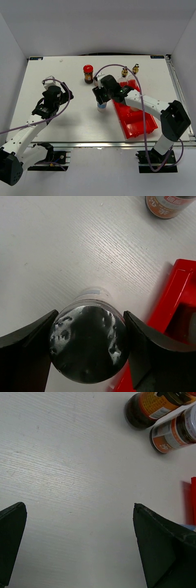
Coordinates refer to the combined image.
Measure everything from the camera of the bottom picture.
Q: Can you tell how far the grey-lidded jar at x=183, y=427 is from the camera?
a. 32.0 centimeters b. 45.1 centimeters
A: a
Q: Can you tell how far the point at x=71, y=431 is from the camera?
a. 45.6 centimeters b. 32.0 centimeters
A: b
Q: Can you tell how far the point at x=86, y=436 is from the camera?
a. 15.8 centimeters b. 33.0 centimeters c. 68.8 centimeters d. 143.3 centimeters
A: b
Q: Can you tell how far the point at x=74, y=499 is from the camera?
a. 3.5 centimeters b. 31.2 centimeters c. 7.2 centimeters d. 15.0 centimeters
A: b
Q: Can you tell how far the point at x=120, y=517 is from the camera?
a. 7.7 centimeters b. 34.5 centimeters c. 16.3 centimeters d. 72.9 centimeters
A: b
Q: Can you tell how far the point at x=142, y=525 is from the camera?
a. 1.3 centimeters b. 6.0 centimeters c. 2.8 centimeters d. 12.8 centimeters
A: d
